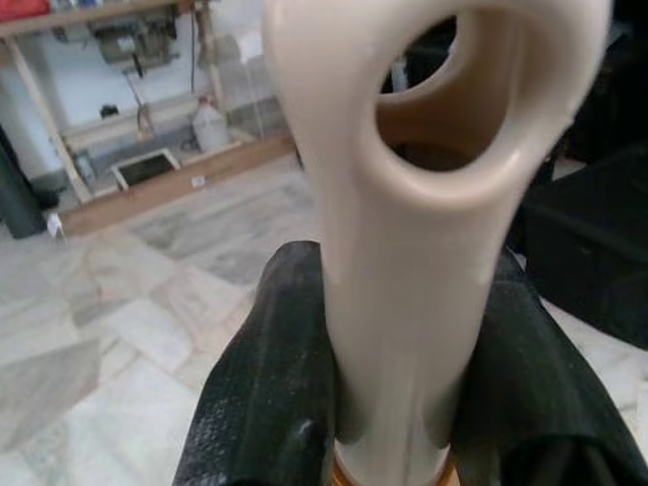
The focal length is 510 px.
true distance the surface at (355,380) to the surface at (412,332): 1.2 cm
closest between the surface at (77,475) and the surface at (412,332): The surface at (412,332)
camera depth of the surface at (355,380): 6.8 cm
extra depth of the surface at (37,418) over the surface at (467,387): 111.8 cm
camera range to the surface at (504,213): 6.8 cm
